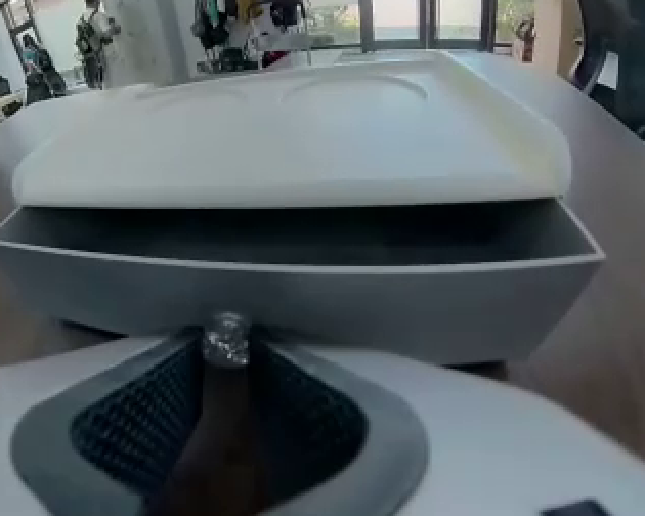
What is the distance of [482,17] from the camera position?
3.20 meters

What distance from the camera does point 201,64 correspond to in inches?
136.66

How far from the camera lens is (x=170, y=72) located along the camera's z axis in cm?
322.5

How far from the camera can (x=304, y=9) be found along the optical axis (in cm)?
199.6

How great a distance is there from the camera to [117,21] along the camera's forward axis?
2.62 meters

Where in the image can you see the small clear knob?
(226,340)
